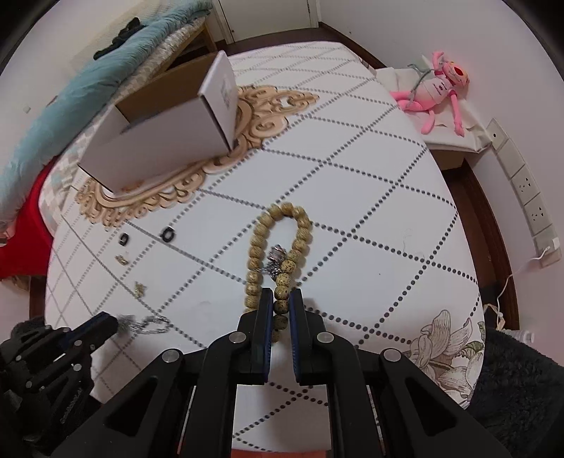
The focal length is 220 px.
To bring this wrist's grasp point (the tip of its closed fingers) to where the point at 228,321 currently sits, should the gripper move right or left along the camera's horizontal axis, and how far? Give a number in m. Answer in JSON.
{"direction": "left", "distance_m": 0.036}

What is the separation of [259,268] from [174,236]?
8.4cm

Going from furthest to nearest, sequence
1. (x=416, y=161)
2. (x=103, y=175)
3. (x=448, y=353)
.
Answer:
(x=103, y=175) → (x=416, y=161) → (x=448, y=353)

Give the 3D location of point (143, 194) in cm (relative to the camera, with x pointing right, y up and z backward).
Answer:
(-15.0, 4.9, -20.1)

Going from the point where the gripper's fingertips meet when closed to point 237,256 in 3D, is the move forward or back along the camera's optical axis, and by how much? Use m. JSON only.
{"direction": "forward", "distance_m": 0.026}

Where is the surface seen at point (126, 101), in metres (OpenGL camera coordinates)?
(-0.214, 0.191, -0.199)

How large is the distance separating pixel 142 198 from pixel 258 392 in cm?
21.5

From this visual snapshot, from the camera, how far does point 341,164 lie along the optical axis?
0.168m

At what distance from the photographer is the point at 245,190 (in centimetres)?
17.5

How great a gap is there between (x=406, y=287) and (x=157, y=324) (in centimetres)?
19.0

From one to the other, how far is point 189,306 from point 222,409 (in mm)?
120

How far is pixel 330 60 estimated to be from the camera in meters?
0.244

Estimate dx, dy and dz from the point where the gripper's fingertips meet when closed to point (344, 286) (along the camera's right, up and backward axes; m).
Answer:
(0.041, 0.006, -0.006)

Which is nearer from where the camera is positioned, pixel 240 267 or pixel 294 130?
pixel 240 267

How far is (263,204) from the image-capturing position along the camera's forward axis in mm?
167

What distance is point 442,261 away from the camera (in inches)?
4.94

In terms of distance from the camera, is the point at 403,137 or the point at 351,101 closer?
the point at 403,137

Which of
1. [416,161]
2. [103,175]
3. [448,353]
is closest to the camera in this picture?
[448,353]

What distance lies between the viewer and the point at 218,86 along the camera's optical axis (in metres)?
0.157

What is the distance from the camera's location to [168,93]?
210mm

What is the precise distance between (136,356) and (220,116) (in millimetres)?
224

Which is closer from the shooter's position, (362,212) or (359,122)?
(362,212)

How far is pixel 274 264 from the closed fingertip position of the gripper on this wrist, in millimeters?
26

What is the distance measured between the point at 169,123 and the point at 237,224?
107mm

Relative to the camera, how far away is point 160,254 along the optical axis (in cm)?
16.9

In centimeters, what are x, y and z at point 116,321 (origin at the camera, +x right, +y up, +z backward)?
(-14.5, -7.3, -14.2)

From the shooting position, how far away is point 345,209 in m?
0.154
